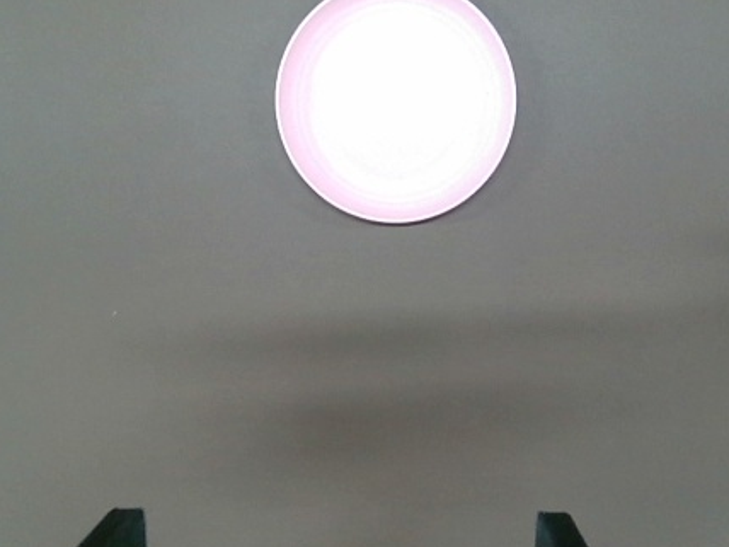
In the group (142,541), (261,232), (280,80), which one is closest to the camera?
(142,541)

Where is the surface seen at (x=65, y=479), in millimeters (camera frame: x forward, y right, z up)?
(631, -283, -196)

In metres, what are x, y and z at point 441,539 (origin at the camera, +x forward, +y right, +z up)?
(0.621, 0.074, -0.252)

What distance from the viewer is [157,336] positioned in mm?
605

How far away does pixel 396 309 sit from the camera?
59.0cm

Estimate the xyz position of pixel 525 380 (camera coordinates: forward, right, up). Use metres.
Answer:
(0.594, 0.146, -0.097)

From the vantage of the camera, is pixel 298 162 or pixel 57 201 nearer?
pixel 298 162

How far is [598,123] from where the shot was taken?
55.7 cm

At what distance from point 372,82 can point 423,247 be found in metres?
0.147

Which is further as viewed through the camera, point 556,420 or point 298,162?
point 556,420

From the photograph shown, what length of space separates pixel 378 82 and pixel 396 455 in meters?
0.334

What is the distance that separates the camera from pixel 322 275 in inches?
23.16

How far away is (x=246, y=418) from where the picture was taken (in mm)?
612

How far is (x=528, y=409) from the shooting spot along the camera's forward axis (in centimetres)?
59.8

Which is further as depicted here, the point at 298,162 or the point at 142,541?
the point at 298,162

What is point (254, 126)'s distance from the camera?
1.875 ft

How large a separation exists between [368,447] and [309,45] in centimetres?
35.8

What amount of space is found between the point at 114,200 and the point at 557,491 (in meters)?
0.482

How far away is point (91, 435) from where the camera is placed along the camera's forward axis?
62.2cm

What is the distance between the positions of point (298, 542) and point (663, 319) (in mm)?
397

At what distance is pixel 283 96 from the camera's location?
1.790 feet

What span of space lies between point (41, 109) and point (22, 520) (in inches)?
15.27

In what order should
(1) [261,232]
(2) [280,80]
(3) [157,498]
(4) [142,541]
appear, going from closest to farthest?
(4) [142,541] < (2) [280,80] < (1) [261,232] < (3) [157,498]
